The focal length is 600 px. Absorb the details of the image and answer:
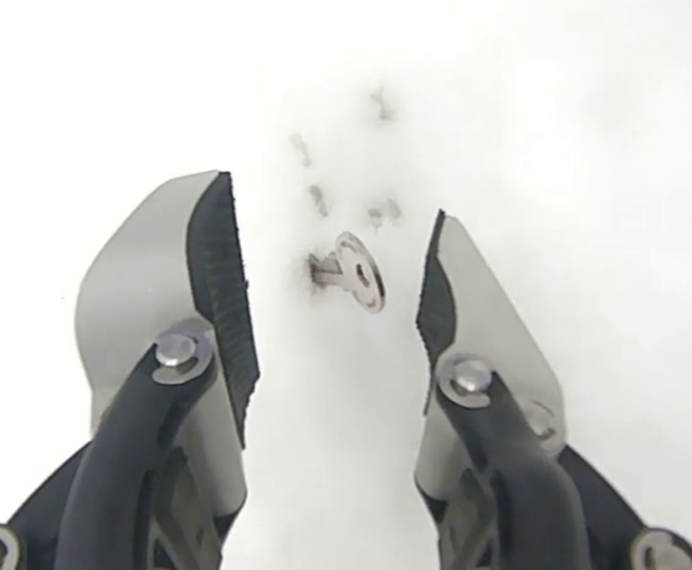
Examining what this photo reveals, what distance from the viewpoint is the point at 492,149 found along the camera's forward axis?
0.15 meters

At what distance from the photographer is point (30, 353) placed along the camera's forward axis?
7.52 inches

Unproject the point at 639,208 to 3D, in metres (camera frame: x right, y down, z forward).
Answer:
(0.072, -0.019, 0.144)

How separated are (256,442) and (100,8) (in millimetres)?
137

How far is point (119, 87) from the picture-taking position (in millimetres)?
173

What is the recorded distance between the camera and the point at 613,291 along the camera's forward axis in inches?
5.83

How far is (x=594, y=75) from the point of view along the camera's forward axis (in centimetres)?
14.3

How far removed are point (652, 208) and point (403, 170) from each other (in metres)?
0.06

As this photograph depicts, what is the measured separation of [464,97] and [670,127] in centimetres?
5.0

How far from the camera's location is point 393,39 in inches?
6.01

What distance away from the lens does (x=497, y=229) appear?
0.15 m

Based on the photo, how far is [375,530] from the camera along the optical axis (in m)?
0.17

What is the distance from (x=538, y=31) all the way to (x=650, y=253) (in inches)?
2.44

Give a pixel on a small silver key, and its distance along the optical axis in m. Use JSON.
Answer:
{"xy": [350, 271], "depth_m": 0.160}

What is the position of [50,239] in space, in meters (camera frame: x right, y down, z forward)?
(-0.093, -0.014, 0.184)
